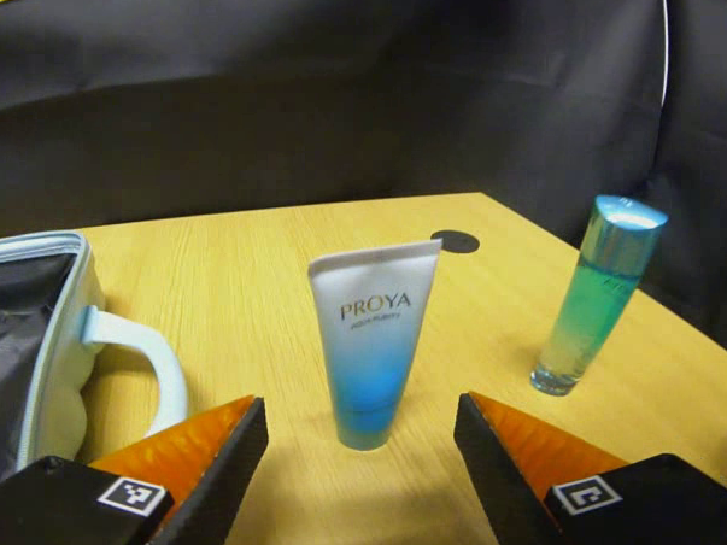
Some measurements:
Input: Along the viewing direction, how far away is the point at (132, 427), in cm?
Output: Roughly 18 centimetres
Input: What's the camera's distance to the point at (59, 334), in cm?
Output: Roughly 15 centimetres
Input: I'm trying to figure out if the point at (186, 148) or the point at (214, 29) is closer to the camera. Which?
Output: The point at (214, 29)
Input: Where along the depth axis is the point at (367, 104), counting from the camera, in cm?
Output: Roughly 38 centimetres
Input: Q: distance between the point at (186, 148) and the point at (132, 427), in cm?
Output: Roughly 31 centimetres
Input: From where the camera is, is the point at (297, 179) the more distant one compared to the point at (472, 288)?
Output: Yes
